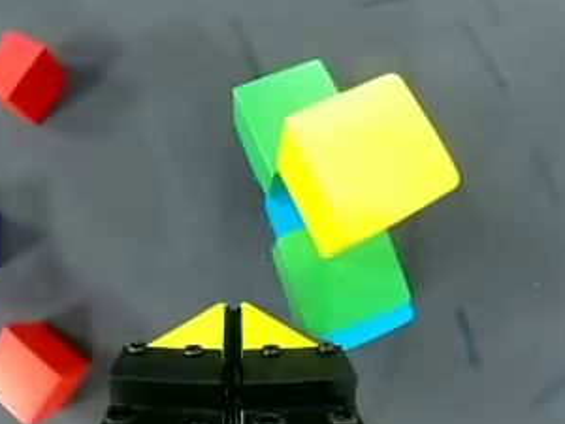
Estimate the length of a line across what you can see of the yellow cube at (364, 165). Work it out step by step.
Real size ~ 2.9 cm
Edge pixels: (331, 99), (393, 222)
Apparent size = sqrt((393 - 331)**2 + (222 - 99)**2) = 138 px
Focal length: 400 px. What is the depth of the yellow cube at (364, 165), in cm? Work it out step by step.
Distance = focal length * real size / apparent size = 400 * 2.9 / 138 = 8.4 cm
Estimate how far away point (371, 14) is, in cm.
19.8
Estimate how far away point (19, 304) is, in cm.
15.2
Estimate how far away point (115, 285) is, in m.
0.16
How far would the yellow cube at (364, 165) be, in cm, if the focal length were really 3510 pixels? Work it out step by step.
Distance = focal length * real size / apparent size = 3510 * 2.9 / 138 = 73.8 cm
